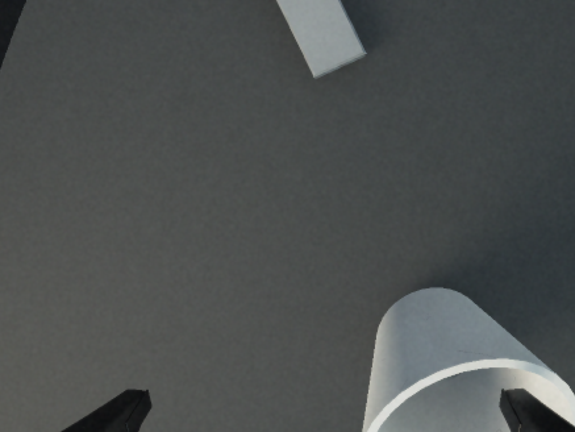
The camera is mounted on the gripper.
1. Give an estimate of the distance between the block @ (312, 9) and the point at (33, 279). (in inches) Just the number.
8.0
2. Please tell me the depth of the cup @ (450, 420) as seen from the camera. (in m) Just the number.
0.201
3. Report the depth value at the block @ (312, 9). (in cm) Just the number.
18.4
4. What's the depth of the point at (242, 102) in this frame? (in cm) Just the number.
21.0
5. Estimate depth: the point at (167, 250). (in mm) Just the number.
230
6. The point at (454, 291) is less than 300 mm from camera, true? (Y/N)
Y
